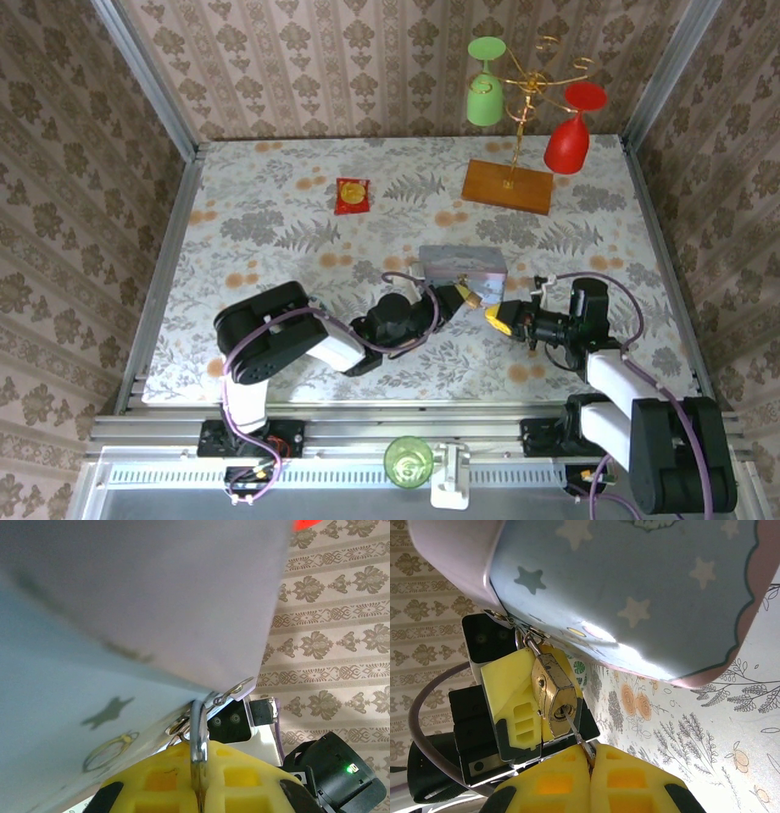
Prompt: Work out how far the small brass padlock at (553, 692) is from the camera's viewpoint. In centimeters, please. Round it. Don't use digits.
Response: Ten centimetres

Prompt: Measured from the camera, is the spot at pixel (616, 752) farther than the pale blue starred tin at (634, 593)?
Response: Yep

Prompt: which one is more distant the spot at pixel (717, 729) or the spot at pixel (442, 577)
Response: The spot at pixel (442, 577)

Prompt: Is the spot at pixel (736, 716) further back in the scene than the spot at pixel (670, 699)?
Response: Nope

